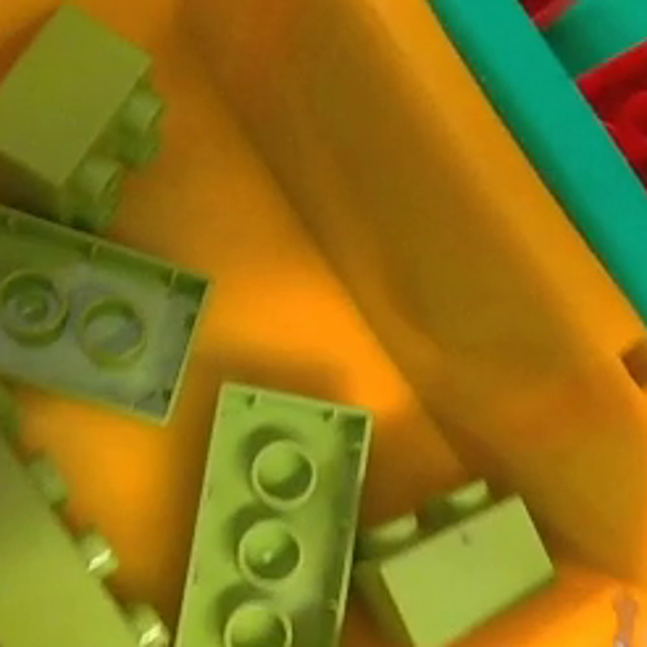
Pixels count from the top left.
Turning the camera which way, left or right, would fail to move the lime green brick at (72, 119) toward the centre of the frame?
Right.
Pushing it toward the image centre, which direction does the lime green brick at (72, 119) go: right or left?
Right.
